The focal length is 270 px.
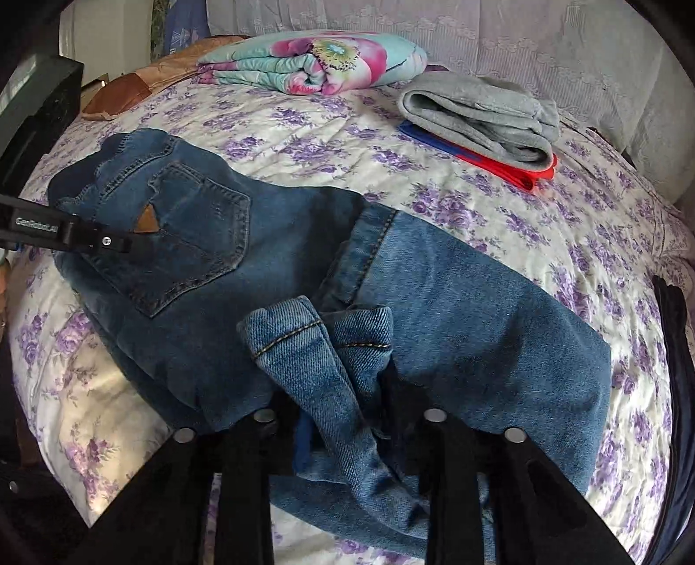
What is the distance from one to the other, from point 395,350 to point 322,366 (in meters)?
0.043

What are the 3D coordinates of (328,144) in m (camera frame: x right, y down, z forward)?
(-0.023, -0.162, 0.290)

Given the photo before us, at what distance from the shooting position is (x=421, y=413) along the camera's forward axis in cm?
7.7

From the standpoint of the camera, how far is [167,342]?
11.2 cm

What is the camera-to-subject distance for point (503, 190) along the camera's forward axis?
0.281 m

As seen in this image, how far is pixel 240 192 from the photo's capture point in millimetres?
174

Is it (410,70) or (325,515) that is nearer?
(325,515)

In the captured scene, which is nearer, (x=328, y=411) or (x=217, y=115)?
(x=328, y=411)

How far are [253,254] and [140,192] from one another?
0.121 metres

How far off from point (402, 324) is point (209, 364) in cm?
9.3

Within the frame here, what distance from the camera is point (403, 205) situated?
23.5 centimetres

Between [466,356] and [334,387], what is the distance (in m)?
0.063

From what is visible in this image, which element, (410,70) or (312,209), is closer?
(312,209)

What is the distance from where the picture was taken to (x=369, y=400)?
0.314ft

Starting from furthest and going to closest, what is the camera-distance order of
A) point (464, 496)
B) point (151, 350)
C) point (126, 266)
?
point (126, 266), point (151, 350), point (464, 496)

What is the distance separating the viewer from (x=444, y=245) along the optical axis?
0.141 meters

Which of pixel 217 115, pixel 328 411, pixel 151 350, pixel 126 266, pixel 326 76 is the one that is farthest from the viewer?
pixel 326 76

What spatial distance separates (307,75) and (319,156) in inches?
9.80

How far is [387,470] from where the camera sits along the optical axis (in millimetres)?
80

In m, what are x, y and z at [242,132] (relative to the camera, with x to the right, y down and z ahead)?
(-0.124, -0.179, 0.269)

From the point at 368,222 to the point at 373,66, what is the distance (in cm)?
46.6

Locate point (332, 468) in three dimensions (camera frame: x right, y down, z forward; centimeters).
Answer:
(-0.6, 7.5, 9.1)

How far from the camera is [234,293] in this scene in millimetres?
134
